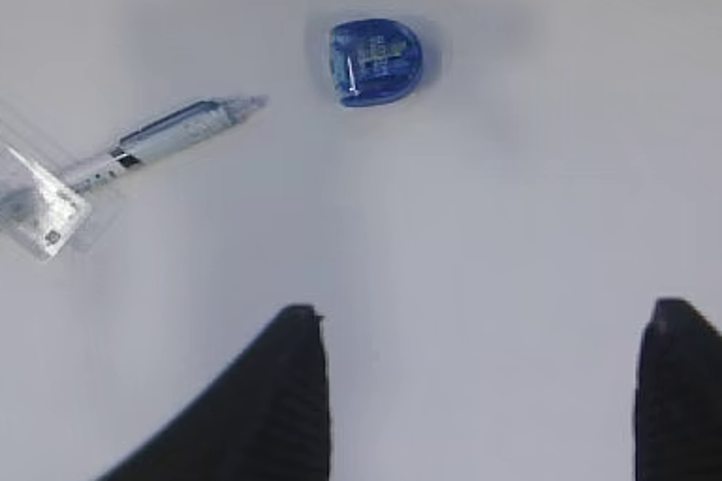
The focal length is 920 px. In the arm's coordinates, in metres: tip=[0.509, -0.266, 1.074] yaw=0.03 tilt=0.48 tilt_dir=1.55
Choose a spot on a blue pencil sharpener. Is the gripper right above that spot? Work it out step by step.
Blue pencil sharpener: at (376, 59)
Going straight down, the gripper lands at: (447, 226)
Error right in the image ≈ -0.030 m
Error up in the image ≈ 0.073 m
Image right, in the arm's axes = (cos(yaw), sin(yaw)) = (cos(0.03), sin(0.03)) = (1.000, 0.030)
Image up, in the arm's axes = (-sin(yaw), cos(yaw)) = (-0.030, 1.000)
Move = error right × image right + error up × image up = -0.030 × (1.000, 0.030) + 0.073 × (-0.030, 1.000) = (-0.032, 0.072) m
Goal = tip + move = (0.509, -0.266) + (-0.032, 0.072) = (0.477, -0.194) m
Length of the move = √((-0.032)² + 0.072²) = 0.079 m
Lined up (within 0.02 m)? 0.079 ≥ 0.02, so no
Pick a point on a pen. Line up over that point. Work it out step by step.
Pen: at (205, 119)
Going straight down, the gripper lands at: (447, 226)
Error right in the image ≈ -0.104 m
Error up in the image ≈ 0.047 m
Image right, in the arm's axes = (cos(yaw), sin(yaw)) = (cos(0.03), sin(0.03)) = (1.000, 0.030)
Image up, in the arm's axes = (-sin(yaw), cos(yaw)) = (-0.030, 1.000)
Move = error right × image right + error up × image up = -0.104 × (1.000, 0.030) + 0.047 × (-0.030, 1.000) = (-0.105, 0.044) m
Goal = tip + move = (0.509, -0.266) + (-0.105, 0.044) = (0.404, -0.222) m
Length of the move = √((-0.105)² + 0.044²) = 0.114 m
Lined up already (within 0.02 m)? 0.114 ≥ 0.02, so no
